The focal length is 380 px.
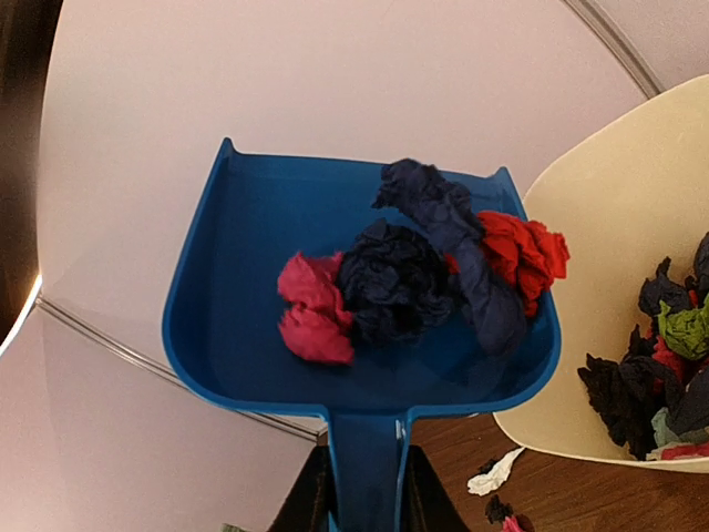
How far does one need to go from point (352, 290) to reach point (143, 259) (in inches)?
30.29

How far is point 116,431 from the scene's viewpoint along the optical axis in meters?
0.753

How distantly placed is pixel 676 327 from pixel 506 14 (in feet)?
1.415

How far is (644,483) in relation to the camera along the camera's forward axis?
260 mm

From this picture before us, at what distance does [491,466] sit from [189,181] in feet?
2.174

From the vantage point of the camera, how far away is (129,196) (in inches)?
24.87

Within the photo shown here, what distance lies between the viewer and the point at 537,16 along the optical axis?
1.302 feet

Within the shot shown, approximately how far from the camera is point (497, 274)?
0.114 m

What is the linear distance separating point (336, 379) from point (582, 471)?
40.1 centimetres

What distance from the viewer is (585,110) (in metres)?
0.463

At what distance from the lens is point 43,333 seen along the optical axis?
30.48 inches

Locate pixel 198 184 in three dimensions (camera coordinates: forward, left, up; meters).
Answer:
(0.608, 0.282, 0.139)

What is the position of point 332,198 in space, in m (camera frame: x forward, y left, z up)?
(0.146, 0.011, 0.025)

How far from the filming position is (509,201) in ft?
0.464

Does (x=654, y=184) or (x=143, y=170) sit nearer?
(x=654, y=184)

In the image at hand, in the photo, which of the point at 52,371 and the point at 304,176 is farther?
the point at 52,371

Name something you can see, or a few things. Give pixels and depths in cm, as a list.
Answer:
- dustpan (243, 334): 11.5 cm

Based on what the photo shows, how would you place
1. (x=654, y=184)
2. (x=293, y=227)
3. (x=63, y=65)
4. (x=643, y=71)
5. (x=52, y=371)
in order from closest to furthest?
1. (x=293, y=227)
2. (x=654, y=184)
3. (x=643, y=71)
4. (x=63, y=65)
5. (x=52, y=371)
